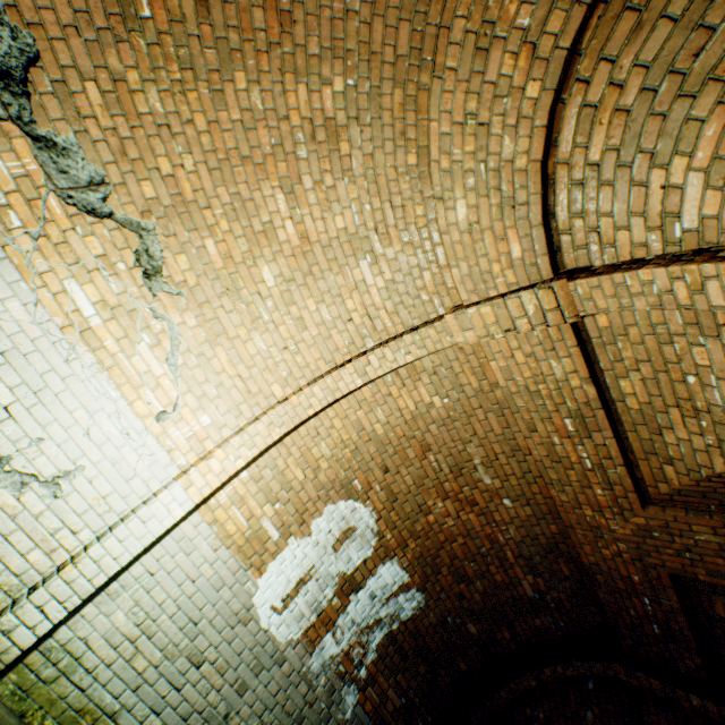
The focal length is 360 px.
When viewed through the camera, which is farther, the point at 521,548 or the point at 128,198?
the point at 521,548

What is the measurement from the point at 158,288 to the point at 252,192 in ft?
3.92

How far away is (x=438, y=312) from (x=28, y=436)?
351 centimetres

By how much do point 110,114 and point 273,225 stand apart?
4.49 ft

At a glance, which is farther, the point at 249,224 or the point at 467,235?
the point at 249,224

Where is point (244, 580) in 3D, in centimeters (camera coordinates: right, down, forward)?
(-116, 213, 354)

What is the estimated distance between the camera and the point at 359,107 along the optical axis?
9.61 feet

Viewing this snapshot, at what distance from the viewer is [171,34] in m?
2.57

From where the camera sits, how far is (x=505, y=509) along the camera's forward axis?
14.4 ft

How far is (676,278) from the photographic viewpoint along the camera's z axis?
2000 mm

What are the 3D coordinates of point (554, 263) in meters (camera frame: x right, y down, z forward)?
(1.48, -0.76, 2.79)

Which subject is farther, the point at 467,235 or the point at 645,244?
the point at 467,235

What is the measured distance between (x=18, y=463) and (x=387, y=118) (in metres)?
3.82

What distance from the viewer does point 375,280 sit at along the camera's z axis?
3.65 m

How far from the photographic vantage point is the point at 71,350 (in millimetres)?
2816

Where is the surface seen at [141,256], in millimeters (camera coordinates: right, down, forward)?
(-1864, -891, 3051)

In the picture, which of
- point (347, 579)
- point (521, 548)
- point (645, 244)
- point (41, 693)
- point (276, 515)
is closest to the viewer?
point (645, 244)

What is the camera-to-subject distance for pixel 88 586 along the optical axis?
104 inches

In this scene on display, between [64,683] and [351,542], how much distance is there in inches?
103

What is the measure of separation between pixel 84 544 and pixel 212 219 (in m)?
2.85

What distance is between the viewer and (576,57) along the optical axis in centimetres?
216

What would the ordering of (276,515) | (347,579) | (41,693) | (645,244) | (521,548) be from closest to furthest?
(645,244)
(41,693)
(276,515)
(347,579)
(521,548)

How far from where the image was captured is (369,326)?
3.85 meters
